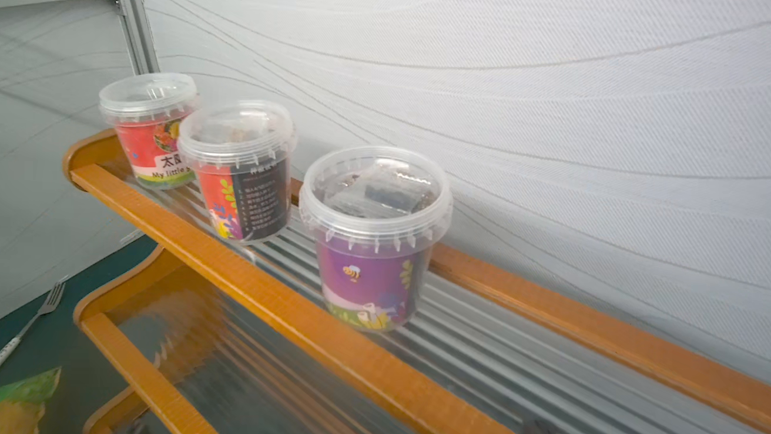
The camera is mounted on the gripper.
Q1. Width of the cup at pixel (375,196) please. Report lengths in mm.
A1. 62

